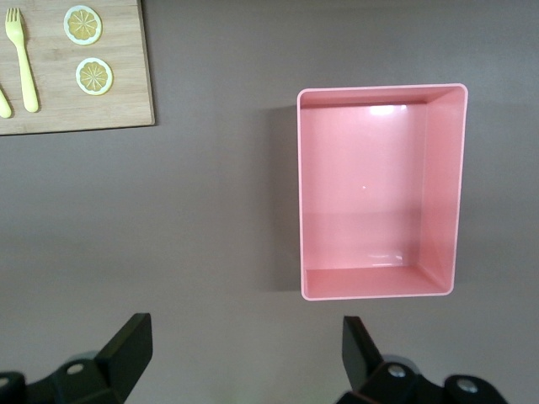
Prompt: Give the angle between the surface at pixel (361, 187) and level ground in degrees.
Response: about 0 degrees

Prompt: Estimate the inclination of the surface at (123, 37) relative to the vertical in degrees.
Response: about 90 degrees

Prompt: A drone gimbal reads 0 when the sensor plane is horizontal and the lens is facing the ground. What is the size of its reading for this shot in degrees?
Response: about 10 degrees

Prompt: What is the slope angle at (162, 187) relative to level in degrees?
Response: about 0 degrees

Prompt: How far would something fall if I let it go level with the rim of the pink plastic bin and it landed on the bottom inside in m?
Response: about 0.09 meters

